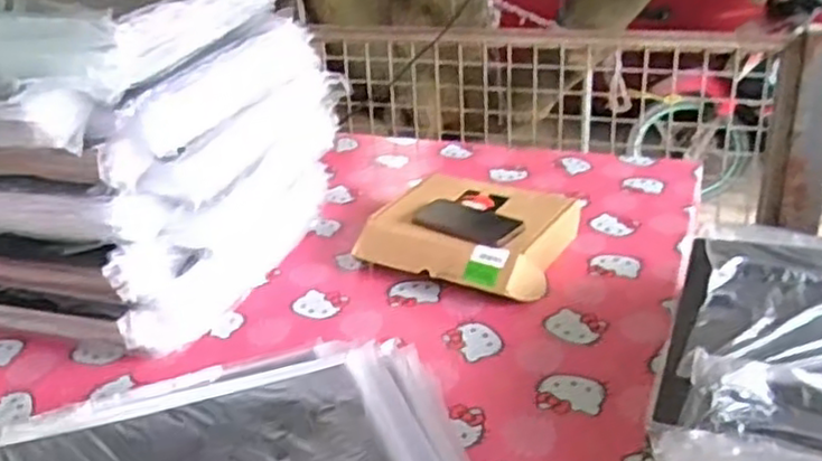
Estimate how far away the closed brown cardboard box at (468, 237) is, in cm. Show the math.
Edge pixels: (379, 208), (560, 254)
Physical span ≈ 29.6 cm
Span in the image = √((560 − 379)² + (254 − 208)²) = 187 px
Focal length ≈ 780 px
Distance = focal length × physical span ÷ span in the image = 780 × 29.6 ÷ 187 = 123.5 cm
